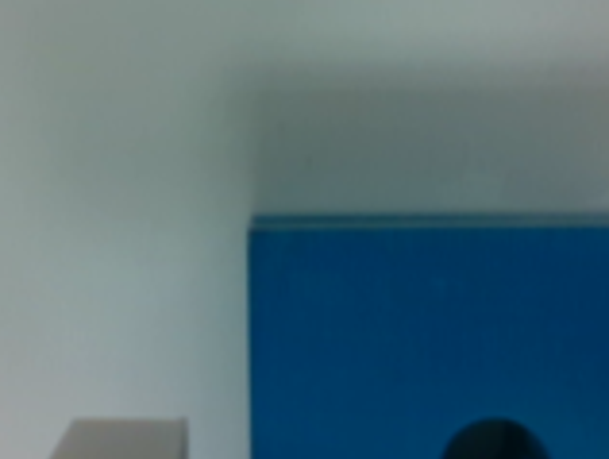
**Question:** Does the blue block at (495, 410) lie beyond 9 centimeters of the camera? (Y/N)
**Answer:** Y.

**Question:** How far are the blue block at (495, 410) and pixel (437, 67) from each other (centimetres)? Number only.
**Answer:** 5.7

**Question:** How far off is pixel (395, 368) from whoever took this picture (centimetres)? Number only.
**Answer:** 17.2

